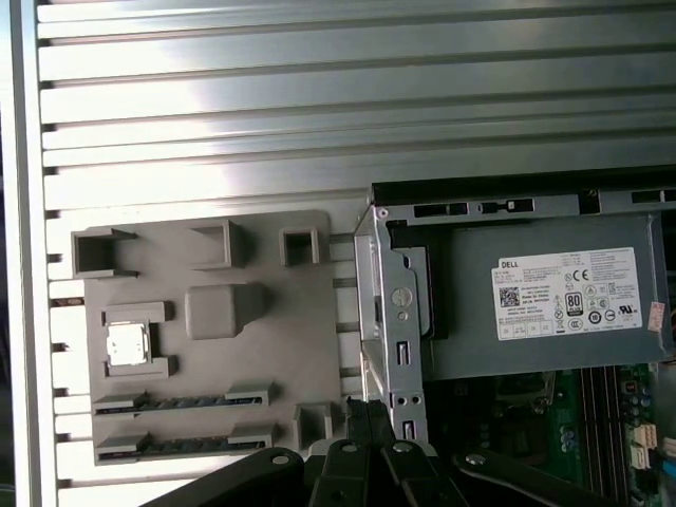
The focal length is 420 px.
(1) What does the power supply at pixel [550, 306] measure lengthwise? Tell me briefly.
Solution: close to 120 millimetres
(2) teleop here, will the power supply at pixel [550, 306] fit between the pads at 50 millimetres open? Yes or no?
Solution: no
(3) The power supply at pixel [550, 306] — depth? Tell me briefly.
Solution: Looks like 217 millimetres.
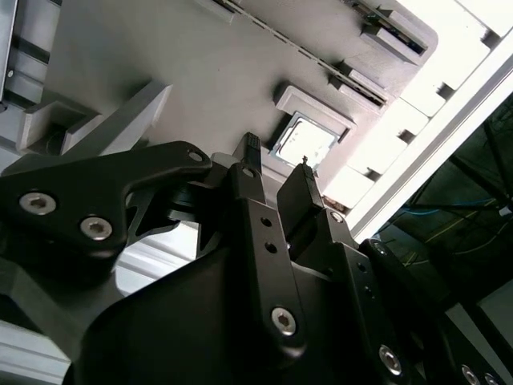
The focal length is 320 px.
(4) The cpu at pixel [302, 142] — depth? Tell me briefly.
Solution: Looks like 226 millimetres.
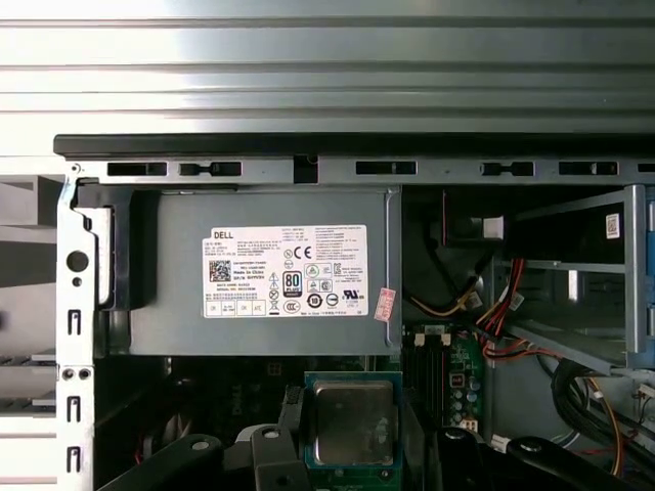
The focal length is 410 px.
(5) The grey power supply at pixel [265, 272] — depth? Tell me briefly.
Solution: Looks like 190 millimetres.
